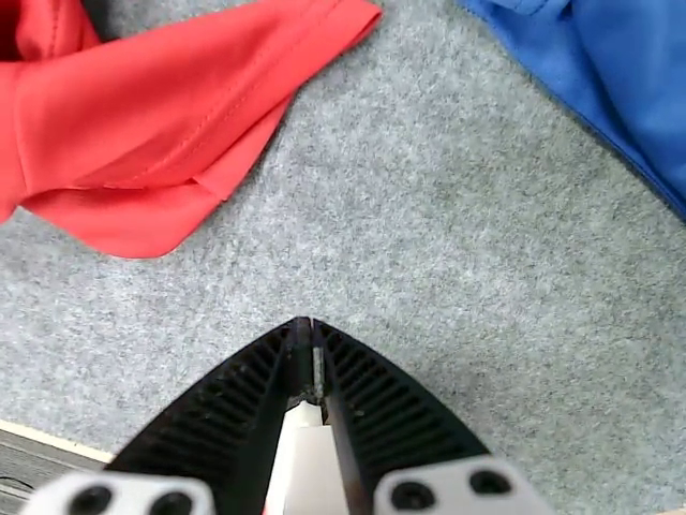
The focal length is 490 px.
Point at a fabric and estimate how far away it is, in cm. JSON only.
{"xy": [130, 134], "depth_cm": 15.2}
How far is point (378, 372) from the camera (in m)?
0.108
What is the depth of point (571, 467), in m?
0.253
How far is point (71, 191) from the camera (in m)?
0.171
